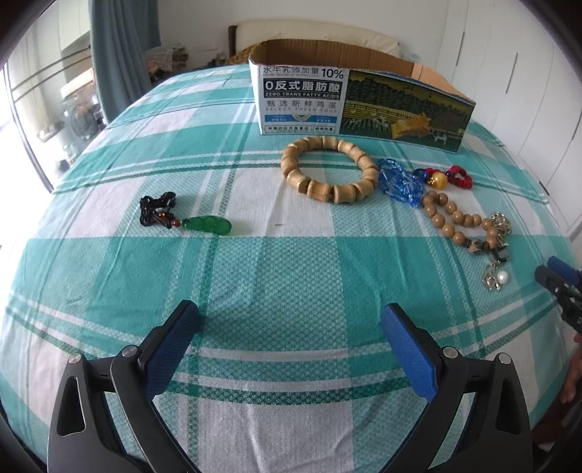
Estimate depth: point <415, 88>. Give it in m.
Approximately 0.169 meters
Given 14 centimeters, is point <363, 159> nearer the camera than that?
No
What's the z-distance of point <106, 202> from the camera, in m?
Approximately 0.163 meters
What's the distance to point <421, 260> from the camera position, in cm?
Approximately 13.5 centimeters
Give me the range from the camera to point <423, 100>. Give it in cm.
Approximately 17.9 centimeters
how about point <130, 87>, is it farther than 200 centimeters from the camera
No
